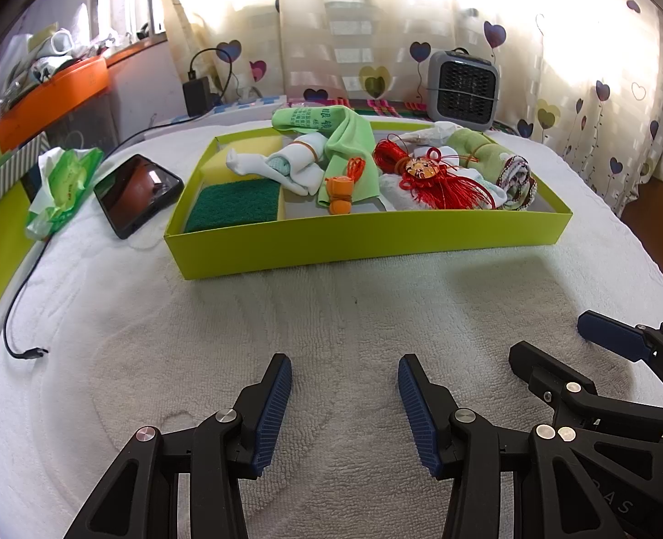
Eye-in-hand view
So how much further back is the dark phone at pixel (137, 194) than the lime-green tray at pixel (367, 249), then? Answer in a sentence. The front-to-back separation from the lime-green tray at pixel (367, 249) back to the dark phone at pixel (137, 194) is 5.8 centimetres.
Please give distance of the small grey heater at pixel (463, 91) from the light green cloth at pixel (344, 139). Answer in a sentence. A straight line from the small grey heater at pixel (463, 91) to the light green cloth at pixel (344, 139) would be 30.8 centimetres long.
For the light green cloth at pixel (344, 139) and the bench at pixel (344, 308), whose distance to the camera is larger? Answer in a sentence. Comparing the light green cloth at pixel (344, 139) with the bench at pixel (344, 308), the object at greater depth is the light green cloth.
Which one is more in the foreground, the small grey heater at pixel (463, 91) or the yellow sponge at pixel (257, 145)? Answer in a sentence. Of the small grey heater at pixel (463, 91) and the yellow sponge at pixel (257, 145), the camera is closer to the yellow sponge.
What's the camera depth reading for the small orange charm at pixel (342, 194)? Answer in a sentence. Seen from the camera, the small orange charm at pixel (342, 194) lies at a depth of 17.0 centimetres.
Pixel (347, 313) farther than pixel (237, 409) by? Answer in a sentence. Subtracting the depth of pixel (237, 409) from that of pixel (347, 313) gives 6.2 centimetres.
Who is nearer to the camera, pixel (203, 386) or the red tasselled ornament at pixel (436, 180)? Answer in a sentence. Looking at pixel (203, 386) and the red tasselled ornament at pixel (436, 180), the camera sits closer to pixel (203, 386).
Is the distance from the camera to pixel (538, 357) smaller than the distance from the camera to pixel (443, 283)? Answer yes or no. yes
